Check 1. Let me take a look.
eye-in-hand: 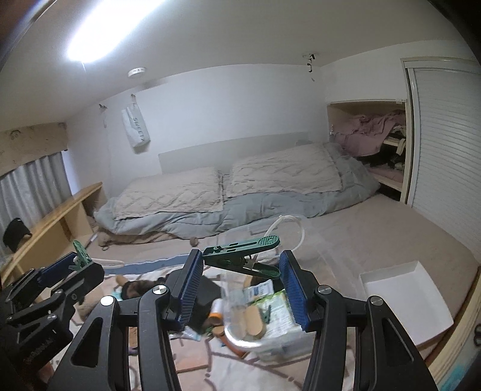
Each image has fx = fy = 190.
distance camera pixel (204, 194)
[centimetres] 98.1 centimeters
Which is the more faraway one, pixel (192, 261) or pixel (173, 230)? pixel (173, 230)
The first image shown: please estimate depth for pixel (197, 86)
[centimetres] 109.4 centimeters
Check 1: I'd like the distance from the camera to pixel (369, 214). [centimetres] 82.5 centimeters
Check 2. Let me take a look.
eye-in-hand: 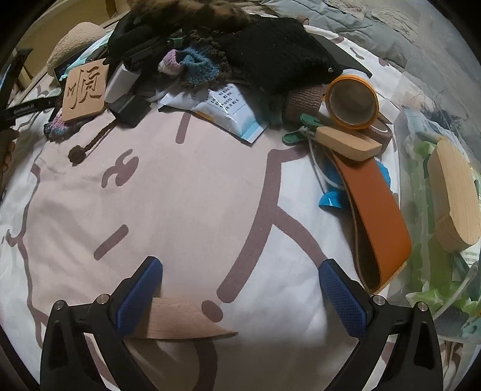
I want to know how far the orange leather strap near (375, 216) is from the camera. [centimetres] 9.3 centimeters
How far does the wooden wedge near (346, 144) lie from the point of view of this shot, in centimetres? 10.3 centimeters
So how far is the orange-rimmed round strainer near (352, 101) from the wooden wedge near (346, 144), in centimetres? 3.8 centimeters
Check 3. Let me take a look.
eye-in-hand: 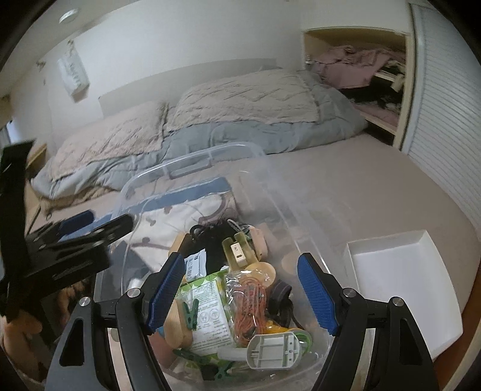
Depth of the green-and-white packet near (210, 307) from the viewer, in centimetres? 25.6 centimeters
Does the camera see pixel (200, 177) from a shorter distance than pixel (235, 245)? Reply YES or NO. NO
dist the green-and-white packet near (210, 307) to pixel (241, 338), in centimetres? 7.0 centimeters
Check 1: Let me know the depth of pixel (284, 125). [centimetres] 132.7 centimeters
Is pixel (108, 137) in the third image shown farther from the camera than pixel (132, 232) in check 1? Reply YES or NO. NO
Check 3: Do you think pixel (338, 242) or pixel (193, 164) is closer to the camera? pixel (193, 164)
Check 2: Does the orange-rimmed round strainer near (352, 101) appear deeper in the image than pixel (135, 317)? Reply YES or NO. YES
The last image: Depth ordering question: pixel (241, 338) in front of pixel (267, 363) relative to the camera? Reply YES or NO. NO
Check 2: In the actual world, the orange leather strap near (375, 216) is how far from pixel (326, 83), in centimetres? 10.6 centimeters
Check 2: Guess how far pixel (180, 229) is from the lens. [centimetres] 10.4 centimeters
